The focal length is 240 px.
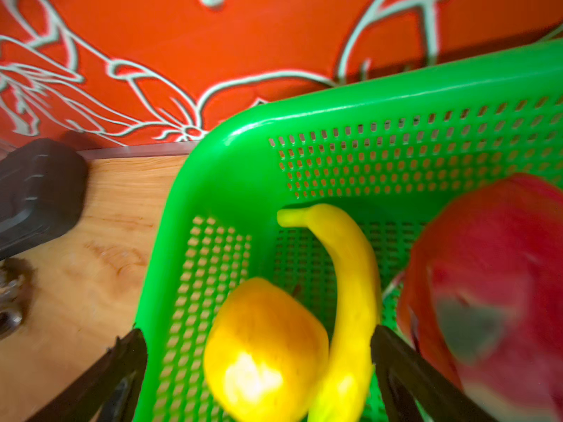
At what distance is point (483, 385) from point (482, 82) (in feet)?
0.399

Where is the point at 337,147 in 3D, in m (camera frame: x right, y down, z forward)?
(0.037, -0.041, 0.163)

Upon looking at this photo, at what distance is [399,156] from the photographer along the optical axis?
0.538 feet

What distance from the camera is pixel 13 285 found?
30.9 centimetres

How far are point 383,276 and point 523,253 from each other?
3.81 inches

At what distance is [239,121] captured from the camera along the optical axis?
158 mm

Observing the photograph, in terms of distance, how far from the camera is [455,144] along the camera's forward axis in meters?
0.152

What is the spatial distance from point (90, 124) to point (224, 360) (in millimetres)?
399

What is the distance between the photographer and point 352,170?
18.0cm

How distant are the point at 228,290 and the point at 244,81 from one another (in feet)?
0.610

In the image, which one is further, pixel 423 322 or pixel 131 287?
pixel 131 287

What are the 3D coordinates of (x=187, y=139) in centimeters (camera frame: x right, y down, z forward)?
(-14.0, -9.9, 33.5)

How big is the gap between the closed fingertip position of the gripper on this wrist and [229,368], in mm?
44

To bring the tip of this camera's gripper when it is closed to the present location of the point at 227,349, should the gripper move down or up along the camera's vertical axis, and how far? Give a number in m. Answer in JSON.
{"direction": "down", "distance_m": 0.020}

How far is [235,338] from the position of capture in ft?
0.417

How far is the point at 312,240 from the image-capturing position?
0.218m

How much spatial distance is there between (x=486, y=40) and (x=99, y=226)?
0.455m

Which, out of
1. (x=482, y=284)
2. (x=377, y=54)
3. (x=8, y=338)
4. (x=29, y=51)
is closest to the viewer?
(x=482, y=284)

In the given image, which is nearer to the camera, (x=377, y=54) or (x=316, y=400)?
(x=316, y=400)

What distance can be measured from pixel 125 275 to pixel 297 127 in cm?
27.2

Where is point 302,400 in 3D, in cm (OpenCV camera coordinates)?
(1.0, 9.5, 13.0)

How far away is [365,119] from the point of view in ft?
0.468

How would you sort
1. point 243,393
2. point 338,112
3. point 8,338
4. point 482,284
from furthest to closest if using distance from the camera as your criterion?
point 8,338, point 338,112, point 243,393, point 482,284

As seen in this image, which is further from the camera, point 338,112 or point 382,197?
point 382,197

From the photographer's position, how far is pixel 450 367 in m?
0.104

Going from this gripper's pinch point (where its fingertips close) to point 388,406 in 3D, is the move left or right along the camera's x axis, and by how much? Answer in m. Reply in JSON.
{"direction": "right", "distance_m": 0.046}

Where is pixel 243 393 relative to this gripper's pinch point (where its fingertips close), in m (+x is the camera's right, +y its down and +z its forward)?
(-0.012, 0.038, 0.025)
